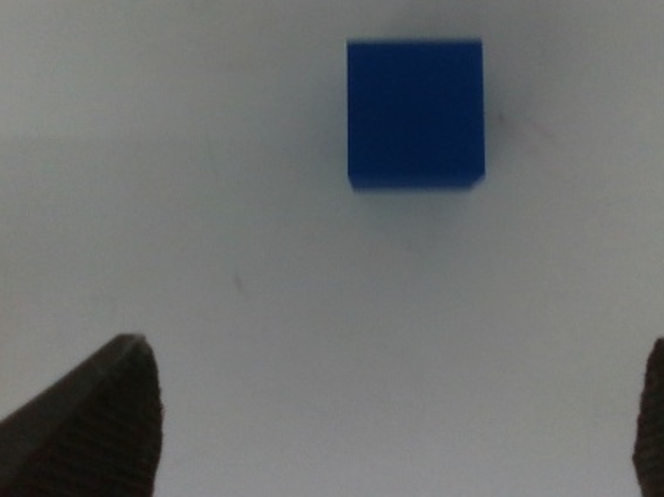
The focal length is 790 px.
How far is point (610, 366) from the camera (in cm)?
32.7
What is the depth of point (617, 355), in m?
0.33
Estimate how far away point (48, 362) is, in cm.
34.2
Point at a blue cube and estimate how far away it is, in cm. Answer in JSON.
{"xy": [417, 113], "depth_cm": 29.3}
